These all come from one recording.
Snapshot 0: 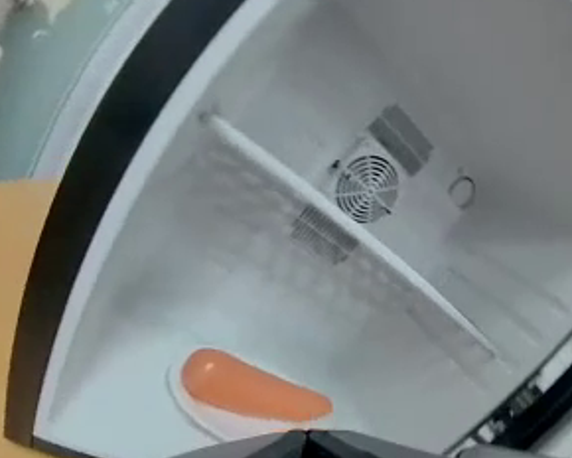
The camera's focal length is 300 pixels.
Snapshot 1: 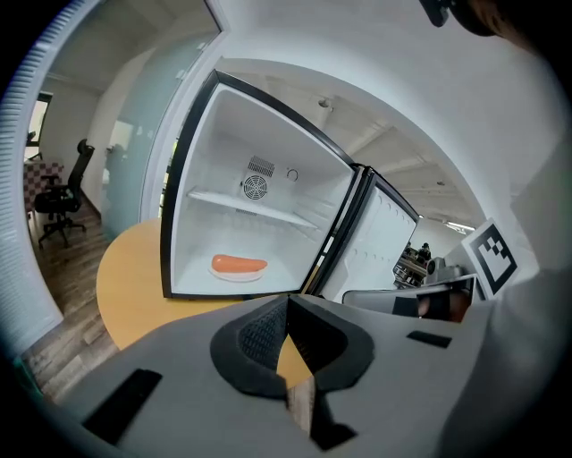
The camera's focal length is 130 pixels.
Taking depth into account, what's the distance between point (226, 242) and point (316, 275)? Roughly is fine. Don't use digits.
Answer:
Three hundred thirty-three millimetres
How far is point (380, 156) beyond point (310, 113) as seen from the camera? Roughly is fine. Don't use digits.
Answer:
Seven hundred forty-three millimetres
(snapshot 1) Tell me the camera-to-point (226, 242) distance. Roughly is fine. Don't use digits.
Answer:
Four hundred sixty-two millimetres
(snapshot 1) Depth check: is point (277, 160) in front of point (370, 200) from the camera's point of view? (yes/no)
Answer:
No
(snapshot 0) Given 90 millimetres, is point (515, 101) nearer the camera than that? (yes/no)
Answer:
No
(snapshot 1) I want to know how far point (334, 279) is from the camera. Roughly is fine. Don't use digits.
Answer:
Four hundred millimetres
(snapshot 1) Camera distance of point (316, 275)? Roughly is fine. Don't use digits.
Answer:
Three hundred ninety-eight millimetres
